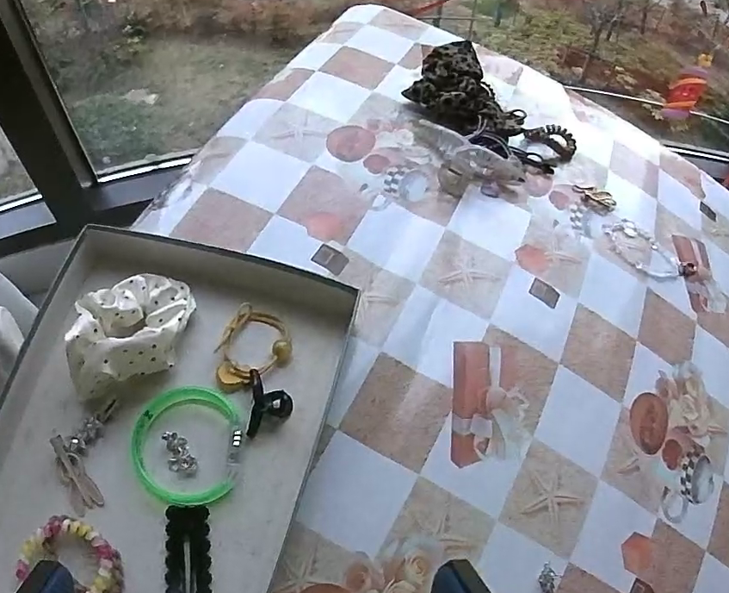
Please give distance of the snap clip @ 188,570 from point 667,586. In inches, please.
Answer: Roughly 14.1 in.
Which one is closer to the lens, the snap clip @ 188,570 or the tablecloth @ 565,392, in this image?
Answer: The snap clip.
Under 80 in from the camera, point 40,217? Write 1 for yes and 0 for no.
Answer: 1
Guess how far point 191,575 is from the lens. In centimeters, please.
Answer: Roughly 27.4 cm.
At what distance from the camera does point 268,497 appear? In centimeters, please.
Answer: Roughly 31.1 cm.
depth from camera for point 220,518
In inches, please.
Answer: Roughly 11.7 in.
